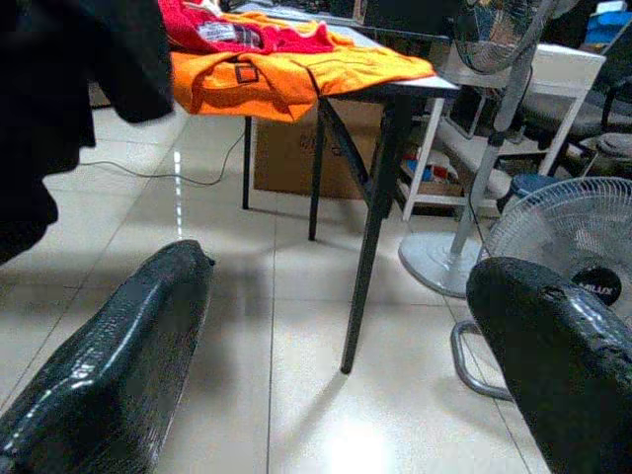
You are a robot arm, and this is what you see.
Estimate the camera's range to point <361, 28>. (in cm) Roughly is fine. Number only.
117
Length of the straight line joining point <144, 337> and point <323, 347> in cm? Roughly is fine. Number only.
100
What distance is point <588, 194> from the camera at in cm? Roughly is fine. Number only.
80
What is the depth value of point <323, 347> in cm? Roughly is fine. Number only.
102
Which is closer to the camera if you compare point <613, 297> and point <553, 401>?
point <553, 401>
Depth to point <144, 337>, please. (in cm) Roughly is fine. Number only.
6
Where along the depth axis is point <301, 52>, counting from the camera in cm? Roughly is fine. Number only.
62
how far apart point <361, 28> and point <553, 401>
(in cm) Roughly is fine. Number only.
127
